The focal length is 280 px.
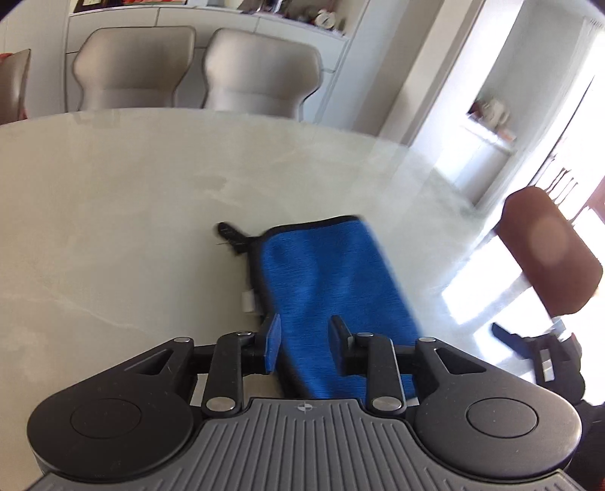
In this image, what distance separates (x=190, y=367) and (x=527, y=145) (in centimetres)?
247.3

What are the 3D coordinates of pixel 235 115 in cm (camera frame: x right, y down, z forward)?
(-13.7, -27.5, 49.5)

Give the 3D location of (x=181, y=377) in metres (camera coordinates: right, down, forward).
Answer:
(-0.037, 0.036, 0.073)

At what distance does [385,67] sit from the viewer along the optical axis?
1.154 metres

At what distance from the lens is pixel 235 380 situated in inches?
2.82

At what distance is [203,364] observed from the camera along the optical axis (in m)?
0.090

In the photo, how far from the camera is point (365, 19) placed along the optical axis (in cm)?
93.5

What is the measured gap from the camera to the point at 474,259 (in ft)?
1.390

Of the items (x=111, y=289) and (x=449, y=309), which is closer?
(x=111, y=289)

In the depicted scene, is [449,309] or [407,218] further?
[407,218]

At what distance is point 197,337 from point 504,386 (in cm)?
20.5

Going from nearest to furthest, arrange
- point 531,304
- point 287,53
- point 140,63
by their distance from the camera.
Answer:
point 531,304 < point 140,63 < point 287,53

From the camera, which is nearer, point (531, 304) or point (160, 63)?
point (531, 304)

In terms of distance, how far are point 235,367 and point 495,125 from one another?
2514 millimetres

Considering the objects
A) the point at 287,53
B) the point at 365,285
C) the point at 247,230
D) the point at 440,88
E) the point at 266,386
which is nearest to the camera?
the point at 266,386

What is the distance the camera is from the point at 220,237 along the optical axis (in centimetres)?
28.1

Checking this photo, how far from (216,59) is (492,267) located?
1038 mm

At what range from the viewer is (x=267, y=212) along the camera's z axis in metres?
0.329

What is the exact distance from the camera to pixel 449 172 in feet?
5.629

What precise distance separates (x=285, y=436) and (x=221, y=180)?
340 millimetres

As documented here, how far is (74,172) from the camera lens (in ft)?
0.883

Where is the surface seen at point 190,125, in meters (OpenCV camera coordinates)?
(-0.196, -0.224, 0.422)

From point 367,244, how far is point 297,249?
0.082 m
